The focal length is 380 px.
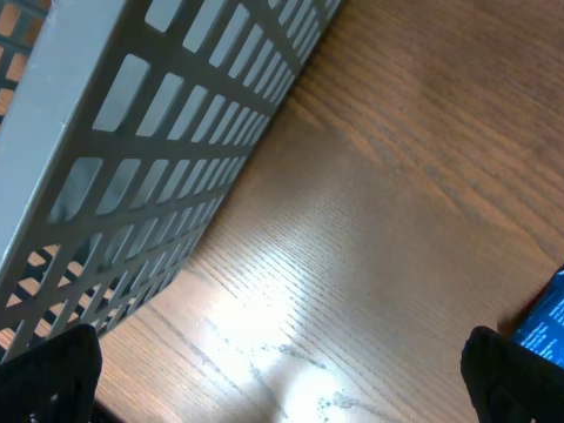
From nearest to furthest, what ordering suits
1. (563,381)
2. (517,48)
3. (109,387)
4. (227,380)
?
1. (563,381)
2. (517,48)
3. (227,380)
4. (109,387)

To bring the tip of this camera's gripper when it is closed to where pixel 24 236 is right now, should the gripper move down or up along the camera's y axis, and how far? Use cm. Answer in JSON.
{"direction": "up", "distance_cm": 2.7}

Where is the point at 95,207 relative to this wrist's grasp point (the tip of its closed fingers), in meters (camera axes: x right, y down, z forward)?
(-0.065, -0.035, 0.041)

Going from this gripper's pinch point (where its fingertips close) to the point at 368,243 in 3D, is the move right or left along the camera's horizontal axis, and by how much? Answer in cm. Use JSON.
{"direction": "right", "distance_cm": 7.7}

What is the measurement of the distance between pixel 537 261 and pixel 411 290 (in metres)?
0.100

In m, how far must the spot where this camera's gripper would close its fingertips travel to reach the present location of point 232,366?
0.312

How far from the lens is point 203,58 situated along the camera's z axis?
144mm

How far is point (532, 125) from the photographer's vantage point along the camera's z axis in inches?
11.63

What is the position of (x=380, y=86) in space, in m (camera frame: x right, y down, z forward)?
(0.082, -0.105, 0.321)

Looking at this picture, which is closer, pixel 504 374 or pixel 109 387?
pixel 504 374

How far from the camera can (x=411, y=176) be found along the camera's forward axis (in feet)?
1.055

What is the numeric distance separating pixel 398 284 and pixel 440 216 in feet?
0.223

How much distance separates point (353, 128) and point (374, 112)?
0.022 meters

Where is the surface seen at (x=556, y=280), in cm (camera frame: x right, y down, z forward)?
(21.5, 5.4, 29.7)

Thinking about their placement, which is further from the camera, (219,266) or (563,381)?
(219,266)

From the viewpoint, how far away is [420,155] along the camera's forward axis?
1.044 feet

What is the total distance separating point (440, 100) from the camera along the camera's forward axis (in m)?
0.311

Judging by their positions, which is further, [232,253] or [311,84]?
[232,253]

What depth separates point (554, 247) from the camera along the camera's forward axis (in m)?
0.299

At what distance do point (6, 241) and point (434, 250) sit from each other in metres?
0.301

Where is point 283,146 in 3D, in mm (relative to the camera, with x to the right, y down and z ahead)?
(1, -59, 346)

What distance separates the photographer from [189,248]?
338mm

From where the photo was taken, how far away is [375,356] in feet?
1.125

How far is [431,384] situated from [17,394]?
340 mm

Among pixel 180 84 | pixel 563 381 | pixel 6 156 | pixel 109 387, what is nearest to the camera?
pixel 563 381

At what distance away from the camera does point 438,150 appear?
0.314 metres

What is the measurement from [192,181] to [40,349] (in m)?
0.155
